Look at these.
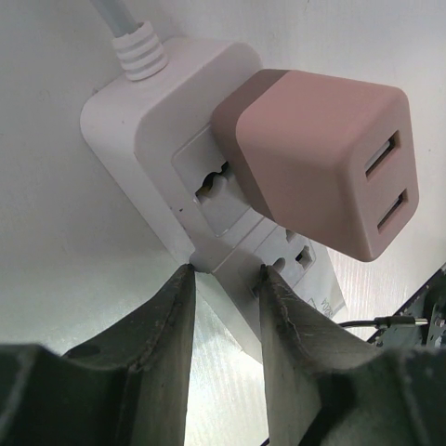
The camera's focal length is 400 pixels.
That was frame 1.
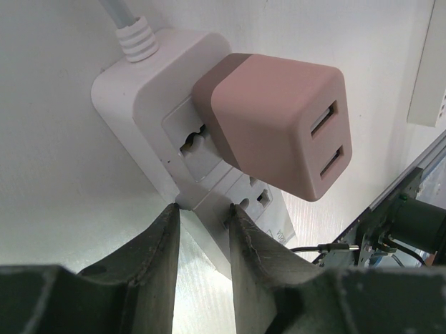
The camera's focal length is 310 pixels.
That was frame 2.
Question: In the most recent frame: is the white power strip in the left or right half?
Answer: left

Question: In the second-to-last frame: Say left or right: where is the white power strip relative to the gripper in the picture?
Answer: left

